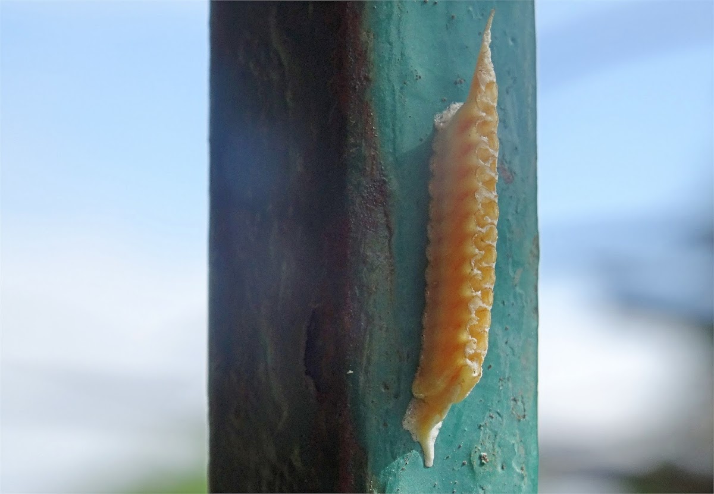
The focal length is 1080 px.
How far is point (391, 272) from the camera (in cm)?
10.4
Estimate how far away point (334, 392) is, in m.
0.10
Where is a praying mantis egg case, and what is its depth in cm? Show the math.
Pixel: (460, 253)
Edges: (431, 464), (492, 10)
Span in pixels = √((492 − 431)² + (464 − 10)²) = 458 px
Real span ≈ 4.5 cm
Distance from the camera = focal length × real span ÷ span in pixels = 1080 × 4.5 ÷ 458 = 10.6 cm
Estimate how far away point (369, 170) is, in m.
0.10
